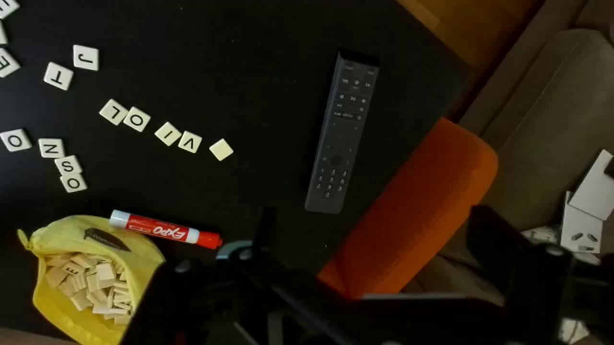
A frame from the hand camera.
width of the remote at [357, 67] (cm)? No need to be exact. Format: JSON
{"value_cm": 4}
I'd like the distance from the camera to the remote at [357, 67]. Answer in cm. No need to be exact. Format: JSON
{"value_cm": 36}
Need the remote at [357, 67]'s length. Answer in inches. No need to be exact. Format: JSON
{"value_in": 7}
